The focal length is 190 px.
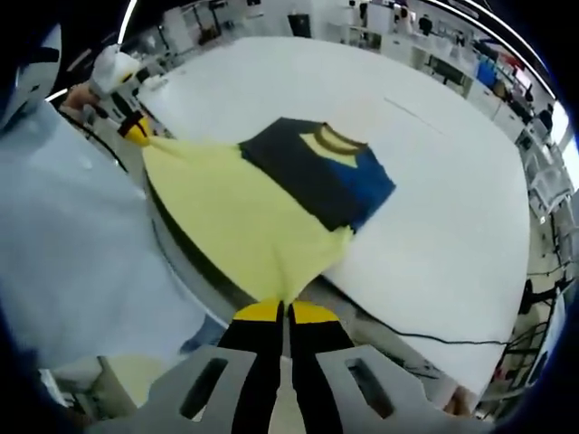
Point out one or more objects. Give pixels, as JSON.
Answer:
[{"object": "black cable", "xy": [423, 336]}]

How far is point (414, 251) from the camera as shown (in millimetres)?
286

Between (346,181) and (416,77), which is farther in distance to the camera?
(416,77)

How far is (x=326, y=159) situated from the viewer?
38.9 cm

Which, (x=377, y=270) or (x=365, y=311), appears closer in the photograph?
(x=365, y=311)

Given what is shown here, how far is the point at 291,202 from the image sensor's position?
32.5 cm

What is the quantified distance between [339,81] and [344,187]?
1.633 ft

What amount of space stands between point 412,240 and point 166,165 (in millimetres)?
463

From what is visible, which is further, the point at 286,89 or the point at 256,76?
the point at 256,76

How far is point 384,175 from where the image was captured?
14.14 inches

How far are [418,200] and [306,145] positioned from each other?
276 millimetres

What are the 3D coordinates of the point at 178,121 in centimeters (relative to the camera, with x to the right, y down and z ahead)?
(-39.6, -35.3, 56.4)

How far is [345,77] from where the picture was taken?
57.7 centimetres

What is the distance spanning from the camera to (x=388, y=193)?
0.34m

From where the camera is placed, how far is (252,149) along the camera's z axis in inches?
16.11

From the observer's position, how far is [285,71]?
638 millimetres

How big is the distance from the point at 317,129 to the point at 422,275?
0.40m

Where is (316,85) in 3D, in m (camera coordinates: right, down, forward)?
(0.106, -0.463, 0.553)
